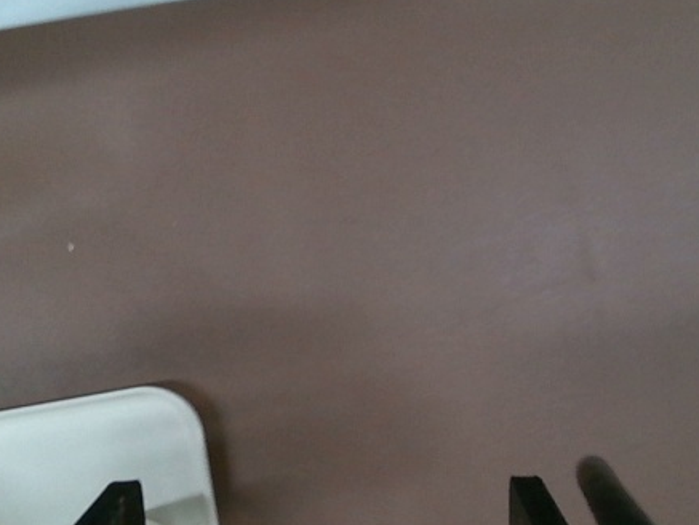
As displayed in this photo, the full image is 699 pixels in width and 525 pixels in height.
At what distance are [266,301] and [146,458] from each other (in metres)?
0.114

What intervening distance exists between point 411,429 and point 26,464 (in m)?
0.226

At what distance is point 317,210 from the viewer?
14.52 inches

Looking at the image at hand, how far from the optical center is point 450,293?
36.2 centimetres

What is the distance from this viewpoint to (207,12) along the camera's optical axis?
0.379 m

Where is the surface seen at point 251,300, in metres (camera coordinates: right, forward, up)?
(-0.057, 0.368, -0.022)

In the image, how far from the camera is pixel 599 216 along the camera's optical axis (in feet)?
1.181

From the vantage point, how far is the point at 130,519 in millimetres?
142

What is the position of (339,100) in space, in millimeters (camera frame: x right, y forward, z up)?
(-6, 372, 98)

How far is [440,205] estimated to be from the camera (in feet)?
1.199

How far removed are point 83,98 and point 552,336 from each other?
316 millimetres

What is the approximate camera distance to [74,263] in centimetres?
37.4

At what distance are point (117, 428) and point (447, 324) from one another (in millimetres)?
201

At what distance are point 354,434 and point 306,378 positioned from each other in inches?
1.69

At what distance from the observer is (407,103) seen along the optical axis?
37.0 cm

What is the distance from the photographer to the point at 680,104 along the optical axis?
361 mm

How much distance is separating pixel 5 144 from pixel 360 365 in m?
0.254

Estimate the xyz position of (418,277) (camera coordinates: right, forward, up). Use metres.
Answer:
(0.041, 0.364, -0.009)
